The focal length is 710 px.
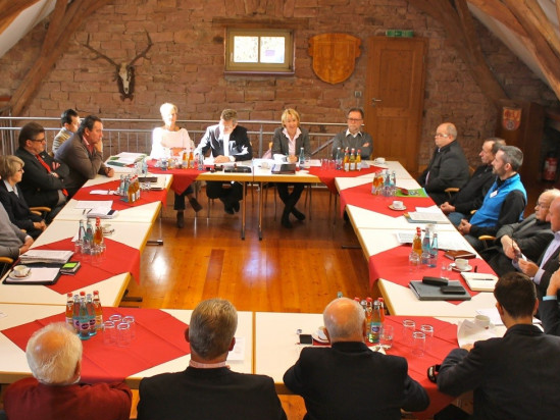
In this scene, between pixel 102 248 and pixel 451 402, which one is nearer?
pixel 451 402

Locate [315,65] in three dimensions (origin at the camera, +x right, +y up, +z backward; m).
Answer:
(0.52, 2.11, -10.42)

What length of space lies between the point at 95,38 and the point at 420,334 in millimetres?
8147

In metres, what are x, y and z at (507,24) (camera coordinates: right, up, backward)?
(2.19, 1.79, -7.01)

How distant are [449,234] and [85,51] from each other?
7.01 metres

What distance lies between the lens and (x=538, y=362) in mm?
2945

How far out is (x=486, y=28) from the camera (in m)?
10.3

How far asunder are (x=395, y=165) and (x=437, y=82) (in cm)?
337

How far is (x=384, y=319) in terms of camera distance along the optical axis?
3.66 meters

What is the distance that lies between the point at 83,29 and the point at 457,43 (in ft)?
17.8

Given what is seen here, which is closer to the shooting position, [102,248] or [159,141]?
[102,248]

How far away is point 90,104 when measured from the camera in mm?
10530

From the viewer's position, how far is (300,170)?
7271mm

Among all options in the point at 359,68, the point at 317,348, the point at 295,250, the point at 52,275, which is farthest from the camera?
the point at 359,68

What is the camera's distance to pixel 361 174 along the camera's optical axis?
285 inches

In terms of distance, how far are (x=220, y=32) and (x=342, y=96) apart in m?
2.02

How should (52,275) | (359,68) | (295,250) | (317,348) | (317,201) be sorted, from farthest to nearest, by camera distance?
1. (359,68)
2. (317,201)
3. (295,250)
4. (52,275)
5. (317,348)

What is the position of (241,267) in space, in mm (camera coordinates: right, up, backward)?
(-357, -530, -6484)

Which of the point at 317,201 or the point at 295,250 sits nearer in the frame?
the point at 295,250

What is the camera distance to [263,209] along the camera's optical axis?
8.31m

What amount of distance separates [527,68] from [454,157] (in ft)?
13.8

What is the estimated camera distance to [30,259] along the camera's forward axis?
436 cm

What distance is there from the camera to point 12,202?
5560 mm
